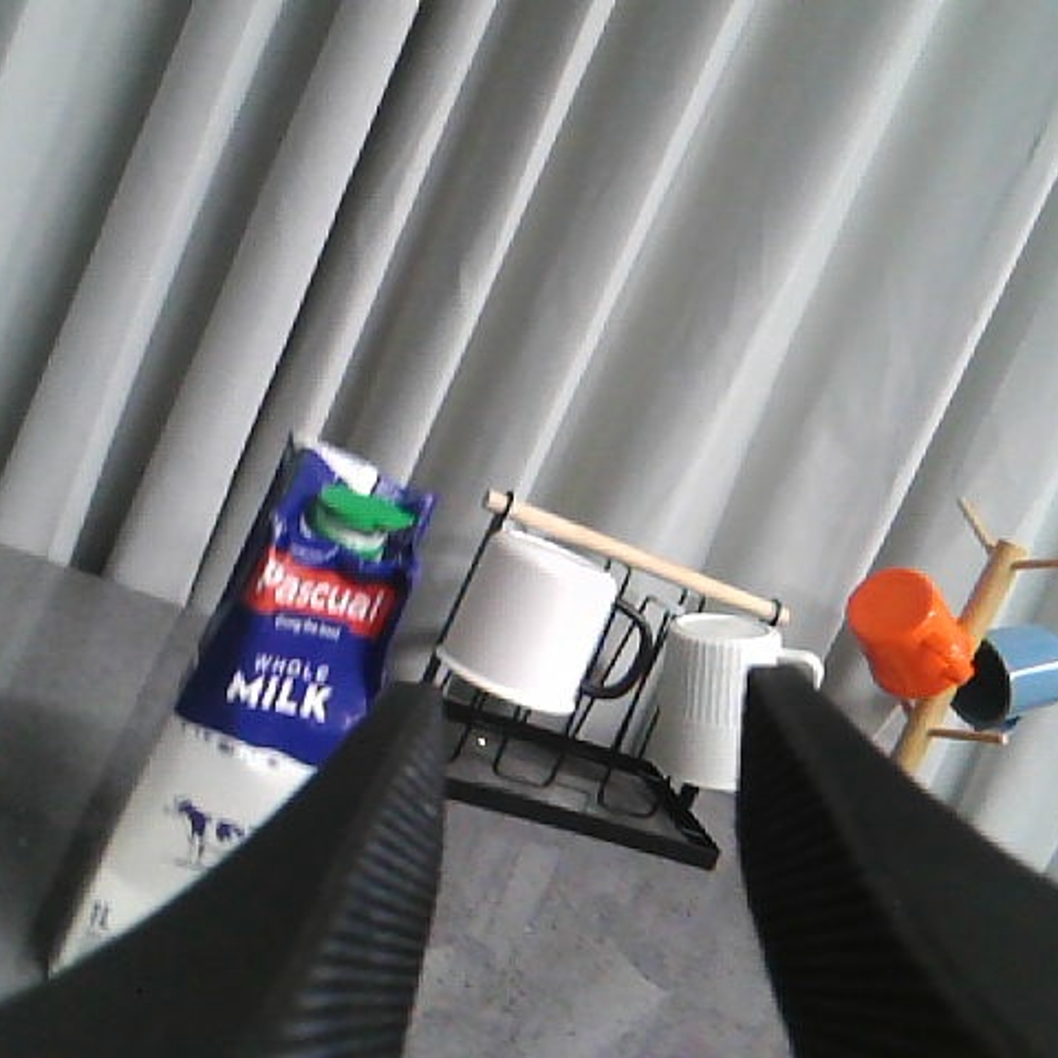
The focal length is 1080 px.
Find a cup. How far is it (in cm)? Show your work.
Pixel: (710, 649)
Edges: (701, 786), (755, 623)
Span in pixels = √((755 - 701)² + (786 - 623)²) = 172 px
True span ≈ 11.1 cm
Depth = focal length × true span / span in pixels = 1080 × 11.1 / 172 = 69.7 cm
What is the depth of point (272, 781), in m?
0.375
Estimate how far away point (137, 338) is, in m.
0.737
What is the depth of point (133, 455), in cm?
77.6
